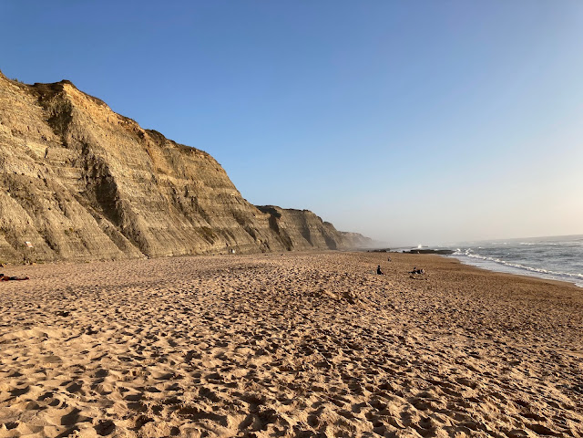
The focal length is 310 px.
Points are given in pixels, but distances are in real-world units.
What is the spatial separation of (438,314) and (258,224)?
205ft

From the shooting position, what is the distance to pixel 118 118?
153 feet

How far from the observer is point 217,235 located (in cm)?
5412

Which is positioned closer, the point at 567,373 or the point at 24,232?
the point at 567,373

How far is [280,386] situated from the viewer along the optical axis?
16.0 feet

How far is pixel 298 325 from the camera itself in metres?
8.59

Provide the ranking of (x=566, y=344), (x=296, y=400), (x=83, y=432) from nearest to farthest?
(x=83, y=432) → (x=296, y=400) → (x=566, y=344)

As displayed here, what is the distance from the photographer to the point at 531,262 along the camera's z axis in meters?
40.5

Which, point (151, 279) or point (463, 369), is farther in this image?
point (151, 279)

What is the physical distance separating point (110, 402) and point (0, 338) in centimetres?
410

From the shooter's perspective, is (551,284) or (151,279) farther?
(551,284)

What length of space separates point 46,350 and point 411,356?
7.18m

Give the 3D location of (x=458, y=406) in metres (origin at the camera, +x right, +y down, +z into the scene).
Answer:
(2.50, 2.80, 4.61)

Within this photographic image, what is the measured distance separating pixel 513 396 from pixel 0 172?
117ft

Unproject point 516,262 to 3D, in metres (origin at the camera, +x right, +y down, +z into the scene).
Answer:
(30.41, 5.84, 41.66)

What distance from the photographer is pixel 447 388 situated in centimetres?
528

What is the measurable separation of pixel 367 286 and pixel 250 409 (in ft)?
45.2

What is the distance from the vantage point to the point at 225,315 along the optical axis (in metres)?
9.23

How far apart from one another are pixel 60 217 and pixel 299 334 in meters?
29.9

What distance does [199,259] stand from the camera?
32219 millimetres

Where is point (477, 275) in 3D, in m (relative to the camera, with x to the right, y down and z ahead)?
(16.04, 4.82, 26.59)

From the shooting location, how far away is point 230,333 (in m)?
7.44

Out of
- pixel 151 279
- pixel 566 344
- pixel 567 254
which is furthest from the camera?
pixel 567 254
